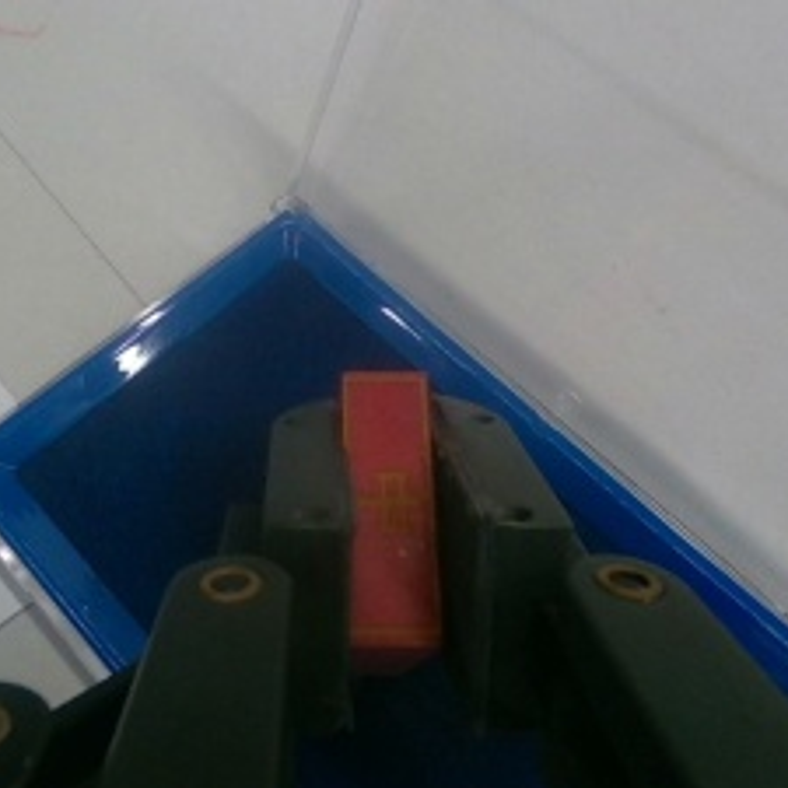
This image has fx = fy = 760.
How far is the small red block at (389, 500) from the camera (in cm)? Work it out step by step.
True span ≈ 3.7 cm
Edge pixels: (385, 371), (396, 665)
Span in pixels = √((396 - 385)² + (665 - 371)²) = 294 px
Depth = focal length × true span / span in pixels = 760 × 3.7 / 294 = 9.6 cm
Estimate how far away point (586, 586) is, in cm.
6.9
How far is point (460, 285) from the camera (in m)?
0.167
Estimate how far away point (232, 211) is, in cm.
17.4
